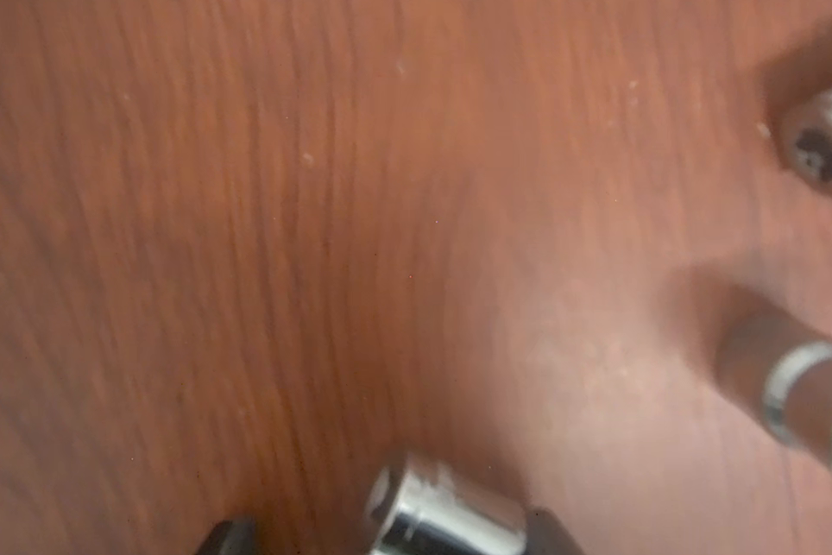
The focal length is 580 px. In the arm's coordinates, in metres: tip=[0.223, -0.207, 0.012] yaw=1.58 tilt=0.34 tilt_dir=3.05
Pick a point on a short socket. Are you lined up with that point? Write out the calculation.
Short socket: pixel (448, 534)
Spot straight below the gripper: (391, 527)
Gap right in the image ≈ 0.008 m
Gap up in the image ≈ 0.003 m
Image right, in the arm's axes = (cos(yaw), sin(yaw)) = (cos(1.58), sin(1.58)) = (-0.009, 1.000)
Image up, in the arm's axes = (-sin(yaw), cos(yaw)) = (-1.000, -0.009)
Move = gap right · image right + gap up · image up = 0.008 · (-0.009, 1.000) + 0.003 · (-1.000, -0.009) = (-0.003, 0.008) m
New position = tip + move = (0.223, -0.207) + (-0.003, 0.008) = (0.220, -0.199) m
Length of the move = √((-0.003)² + 0.008²) = 0.009 m
Lined up (within 0.02 m)? 0.009 < 0.02, so yes
